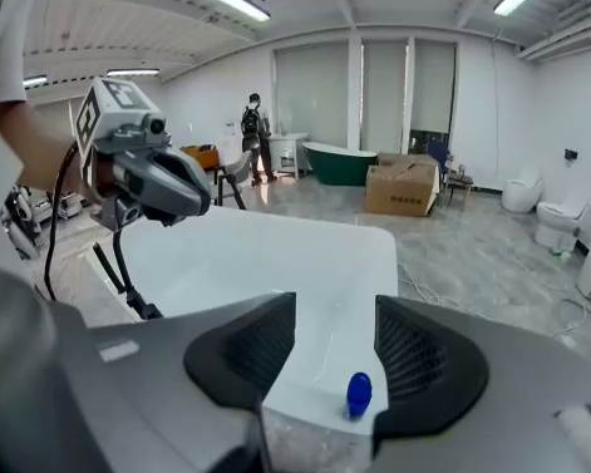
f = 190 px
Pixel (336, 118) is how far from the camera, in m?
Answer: The camera is 3.047m from pixel (336, 118).
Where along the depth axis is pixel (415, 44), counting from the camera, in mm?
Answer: It's roughly 1710mm from the lens.
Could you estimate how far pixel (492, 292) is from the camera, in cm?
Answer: Roughly 92.8cm.
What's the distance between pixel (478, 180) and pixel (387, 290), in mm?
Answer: approx 3599mm
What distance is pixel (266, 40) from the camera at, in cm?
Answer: Somewhere near 248.2cm.
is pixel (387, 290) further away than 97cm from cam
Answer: No
